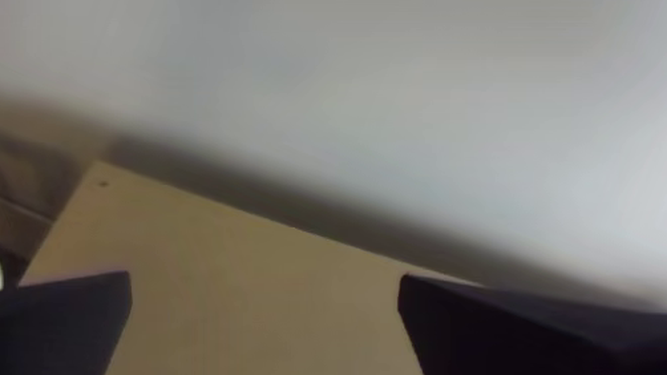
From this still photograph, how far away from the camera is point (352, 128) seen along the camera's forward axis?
52.9 cm

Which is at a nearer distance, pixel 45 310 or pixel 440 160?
pixel 45 310

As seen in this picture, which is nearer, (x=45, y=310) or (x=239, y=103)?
(x=45, y=310)

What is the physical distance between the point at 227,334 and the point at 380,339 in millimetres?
147

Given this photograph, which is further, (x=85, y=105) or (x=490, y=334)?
(x=85, y=105)

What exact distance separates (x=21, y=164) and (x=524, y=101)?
792 millimetres

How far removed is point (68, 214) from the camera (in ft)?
1.320

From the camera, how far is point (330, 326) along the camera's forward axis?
0.421 metres

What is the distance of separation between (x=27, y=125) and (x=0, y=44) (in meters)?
0.152

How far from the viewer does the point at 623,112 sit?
0.453 metres

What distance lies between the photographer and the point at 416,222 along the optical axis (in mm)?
625

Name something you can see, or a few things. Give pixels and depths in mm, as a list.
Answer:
- desk (270, 362): 379 mm

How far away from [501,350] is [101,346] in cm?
7.9

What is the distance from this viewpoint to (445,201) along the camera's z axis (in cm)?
59.0

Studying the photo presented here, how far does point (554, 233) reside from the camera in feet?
1.978

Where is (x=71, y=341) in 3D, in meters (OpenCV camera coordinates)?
(-0.048, 0.029, 0.072)

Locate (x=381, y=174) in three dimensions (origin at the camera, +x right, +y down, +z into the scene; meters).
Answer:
(0.061, -0.015, 0.572)

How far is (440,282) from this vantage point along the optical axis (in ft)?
0.322
